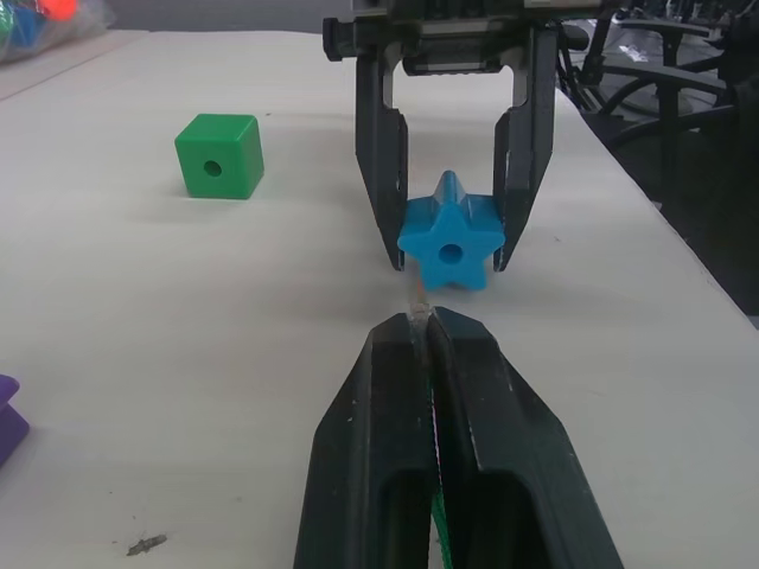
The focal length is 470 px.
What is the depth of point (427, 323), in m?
0.093
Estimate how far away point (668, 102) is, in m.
0.833
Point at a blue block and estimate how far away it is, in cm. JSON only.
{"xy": [452, 231], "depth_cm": 14.4}
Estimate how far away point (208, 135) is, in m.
0.198
